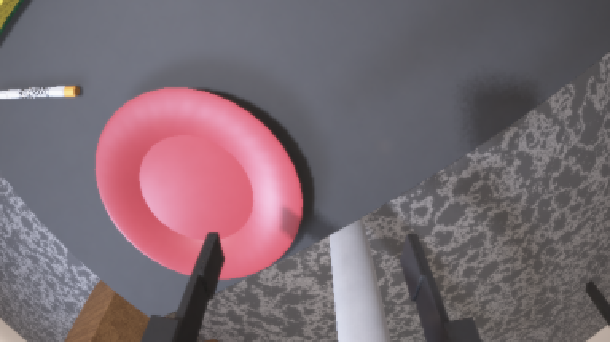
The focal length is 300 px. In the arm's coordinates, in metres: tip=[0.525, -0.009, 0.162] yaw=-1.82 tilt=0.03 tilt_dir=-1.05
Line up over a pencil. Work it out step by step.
Pencil: pixel (40, 93)
Going straight down, the gripper lands at: (311, 182)
Error right in the picture ≈ -0.236 m
Error up in the picture ≈ 0.091 m
Picture right, in the arm's axes = (cos(yaw), sin(yaw)) = (cos(-1.82), sin(-1.82)) = (-0.247, -0.969)
Picture up, in the arm's axes = (-sin(yaw), cos(yaw)) = (0.969, -0.247)
Move = error right * picture right + error up * picture up = -0.236 * (-0.247, -0.969) + 0.091 * (0.969, -0.247) = (0.146, 0.206) m
New position = tip + move = (0.525, -0.009) + (0.146, 0.206) = (0.671, 0.197) m
Distance to move = sqrt(0.146^2 + 0.206^2) = 0.252 m
Lined up to begin with (within 0.02 m)? 0.252 >= 0.02, so no
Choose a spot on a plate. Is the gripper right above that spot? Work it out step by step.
Plate: pixel (198, 182)
Going straight down, the gripper lands at: (311, 182)
Error right in the picture ≈ -0.089 m
Error up in the picture ≈ 0.002 m
Picture right, in the arm's axes = (cos(yaw), sin(yaw)) = (cos(-1.82), sin(-1.82)) = (-0.247, -0.969)
Picture up, in the arm's axes = (-sin(yaw), cos(yaw)) = (0.969, -0.247)
Move = error right * picture right + error up * picture up = -0.089 * (-0.247, -0.969) + 0.002 * (0.969, -0.247) = (0.024, 0.086) m
New position = tip + move = (0.525, -0.009) + (0.024, 0.086) = (0.549, 0.077) m
Distance to move = sqrt(0.024^2 + 0.086^2) = 0.089 m
Lined up (within 0.02 m)? 0.089 >= 0.02, so no
